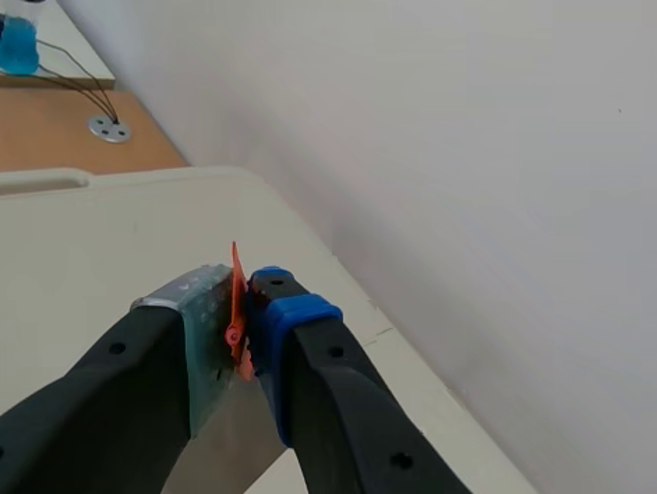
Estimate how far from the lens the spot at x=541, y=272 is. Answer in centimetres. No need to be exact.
It's about 61cm away.

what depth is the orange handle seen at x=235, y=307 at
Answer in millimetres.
Maybe 126mm.

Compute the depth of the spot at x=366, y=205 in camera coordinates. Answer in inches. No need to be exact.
About 29in.

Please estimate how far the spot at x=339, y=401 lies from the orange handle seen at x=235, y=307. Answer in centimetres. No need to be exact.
I'd say 6cm.

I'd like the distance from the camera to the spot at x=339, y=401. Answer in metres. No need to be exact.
It's about 0.08m away.

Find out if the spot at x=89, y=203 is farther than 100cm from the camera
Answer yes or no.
no

